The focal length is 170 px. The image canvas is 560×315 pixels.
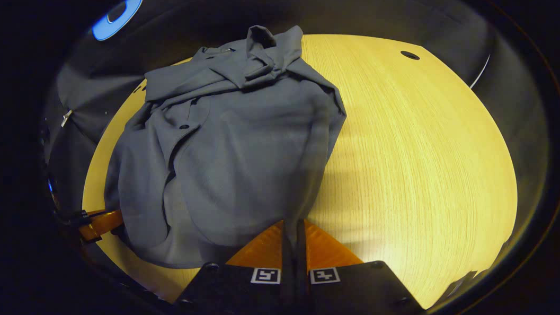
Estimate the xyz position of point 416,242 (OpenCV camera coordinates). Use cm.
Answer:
(13.1, 9.8, 10.7)

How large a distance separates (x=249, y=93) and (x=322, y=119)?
13.1cm

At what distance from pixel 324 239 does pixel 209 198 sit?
0.358ft

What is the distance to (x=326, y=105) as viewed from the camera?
18.7 cm

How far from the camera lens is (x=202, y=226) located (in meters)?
0.138

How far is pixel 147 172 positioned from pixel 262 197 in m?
0.156

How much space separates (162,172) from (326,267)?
192 mm

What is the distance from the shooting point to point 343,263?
0.242ft

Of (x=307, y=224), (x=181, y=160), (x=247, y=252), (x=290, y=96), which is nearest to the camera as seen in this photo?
(x=247, y=252)

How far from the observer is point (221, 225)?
138mm

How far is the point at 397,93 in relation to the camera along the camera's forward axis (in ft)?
0.662

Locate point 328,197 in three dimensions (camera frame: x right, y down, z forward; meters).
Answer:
(0.045, 0.043, 0.155)

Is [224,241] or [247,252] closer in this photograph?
[247,252]

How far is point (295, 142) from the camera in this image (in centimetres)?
16.9

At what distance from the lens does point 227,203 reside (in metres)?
0.147

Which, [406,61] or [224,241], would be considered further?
[406,61]

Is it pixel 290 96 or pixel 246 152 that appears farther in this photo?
pixel 290 96

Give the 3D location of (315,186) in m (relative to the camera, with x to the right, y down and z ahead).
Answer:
(0.032, 0.030, 0.150)

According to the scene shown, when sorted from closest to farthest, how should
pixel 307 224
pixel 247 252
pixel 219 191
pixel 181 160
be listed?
pixel 247 252 < pixel 307 224 < pixel 219 191 < pixel 181 160

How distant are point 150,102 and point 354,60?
0.438m

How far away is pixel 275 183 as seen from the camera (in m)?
0.153

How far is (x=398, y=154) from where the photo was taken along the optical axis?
158 mm

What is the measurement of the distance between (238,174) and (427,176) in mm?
203
